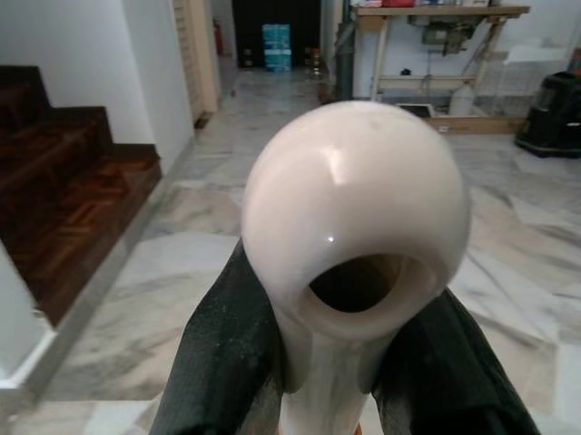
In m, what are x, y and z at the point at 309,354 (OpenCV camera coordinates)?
(0.003, 0.023, 0.063)

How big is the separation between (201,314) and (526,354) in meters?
1.102

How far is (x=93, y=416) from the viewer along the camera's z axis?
827 mm

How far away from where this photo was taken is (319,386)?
7.2cm

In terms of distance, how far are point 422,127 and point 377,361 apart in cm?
4.1

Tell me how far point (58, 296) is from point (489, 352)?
3.532ft

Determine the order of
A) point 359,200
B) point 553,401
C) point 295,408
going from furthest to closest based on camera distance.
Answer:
point 553,401, point 295,408, point 359,200

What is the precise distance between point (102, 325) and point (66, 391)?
18.7 cm

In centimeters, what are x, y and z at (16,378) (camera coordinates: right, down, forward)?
(-61.0, 35.3, 81.9)

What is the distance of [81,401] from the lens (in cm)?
85.3

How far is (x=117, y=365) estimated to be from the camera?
923 mm

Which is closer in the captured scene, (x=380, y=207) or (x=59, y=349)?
(x=380, y=207)

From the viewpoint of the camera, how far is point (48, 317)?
894 millimetres

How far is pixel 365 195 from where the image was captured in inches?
2.14

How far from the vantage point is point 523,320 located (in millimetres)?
1018

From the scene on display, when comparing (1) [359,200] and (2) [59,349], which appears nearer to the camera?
(1) [359,200]

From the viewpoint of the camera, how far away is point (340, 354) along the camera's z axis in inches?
2.42

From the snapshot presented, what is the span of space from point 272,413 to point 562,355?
1.136m

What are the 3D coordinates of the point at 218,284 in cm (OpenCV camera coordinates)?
(-1.5, 1.3, 7.5)

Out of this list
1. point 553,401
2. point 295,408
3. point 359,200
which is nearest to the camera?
point 359,200

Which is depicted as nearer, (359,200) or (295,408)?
(359,200)

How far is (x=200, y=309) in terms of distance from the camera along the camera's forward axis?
0.072m
